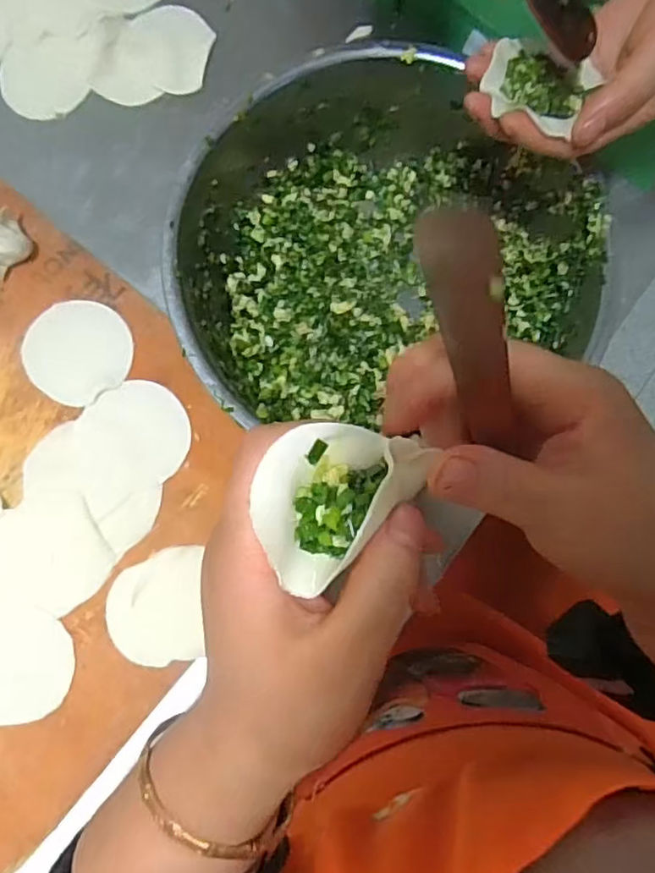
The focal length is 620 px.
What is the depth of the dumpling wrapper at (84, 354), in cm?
44.7
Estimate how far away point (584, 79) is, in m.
0.324
